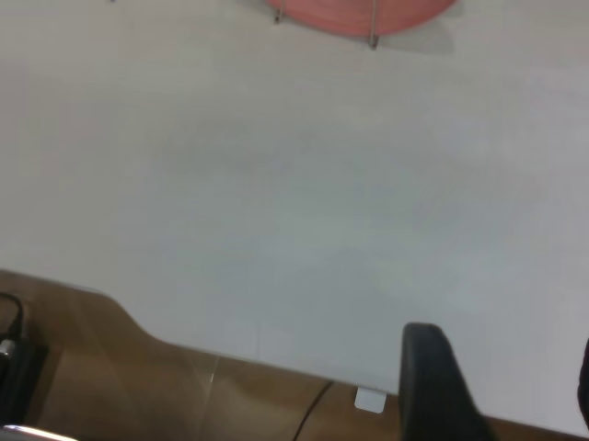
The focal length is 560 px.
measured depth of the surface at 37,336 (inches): 47.1
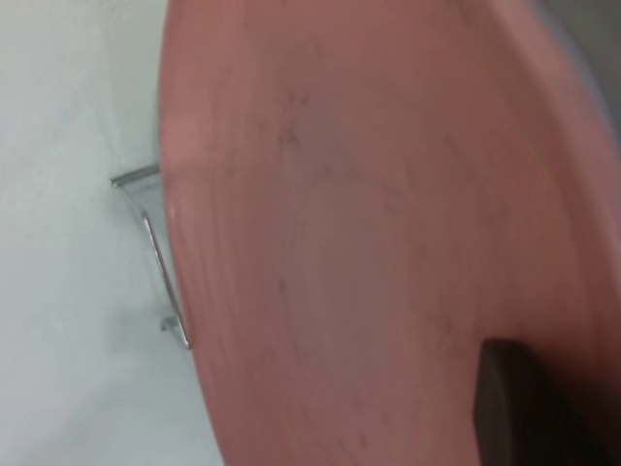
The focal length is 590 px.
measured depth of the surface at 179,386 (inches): 13.8
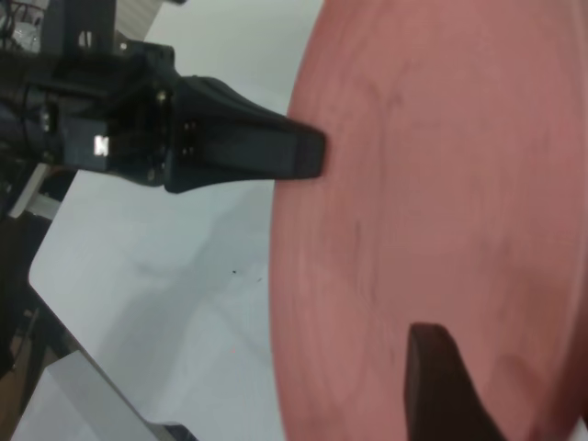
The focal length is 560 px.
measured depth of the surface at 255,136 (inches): 11.3
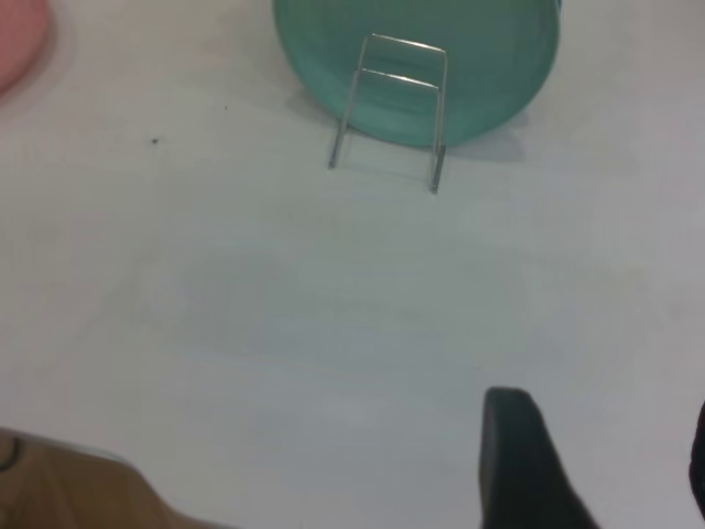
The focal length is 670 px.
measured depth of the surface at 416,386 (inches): 17.5
